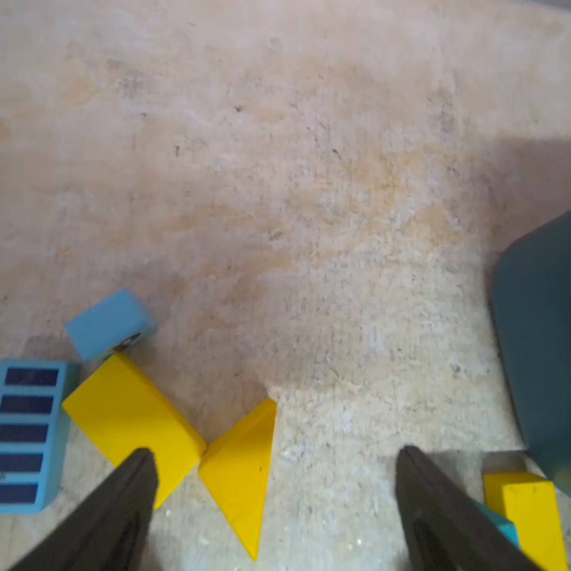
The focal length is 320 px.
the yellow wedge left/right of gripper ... left
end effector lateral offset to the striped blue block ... left: 10.9 centimeters
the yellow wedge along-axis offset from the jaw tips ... 2.4 centimeters
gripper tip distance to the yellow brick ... 8.2 centimeters
